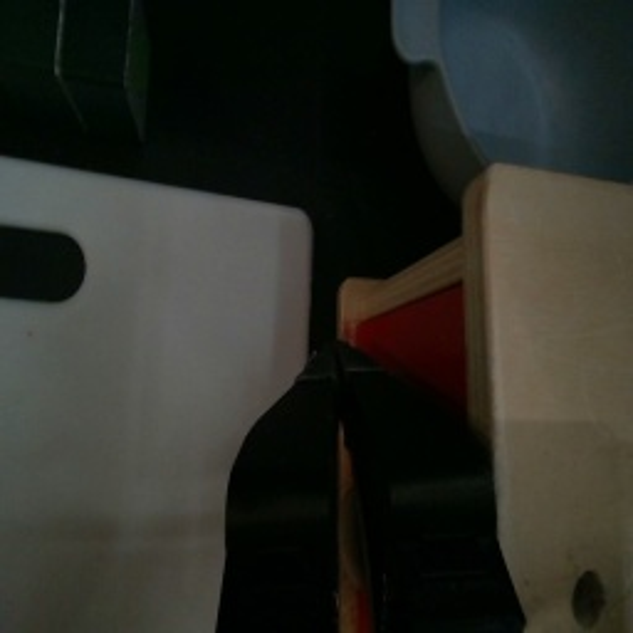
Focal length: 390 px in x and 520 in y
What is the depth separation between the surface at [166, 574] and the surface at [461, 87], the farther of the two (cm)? 5
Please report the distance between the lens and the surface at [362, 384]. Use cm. 11
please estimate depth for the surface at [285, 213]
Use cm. 19
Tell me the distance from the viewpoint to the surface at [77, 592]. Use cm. 16
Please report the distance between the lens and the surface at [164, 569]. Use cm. 16
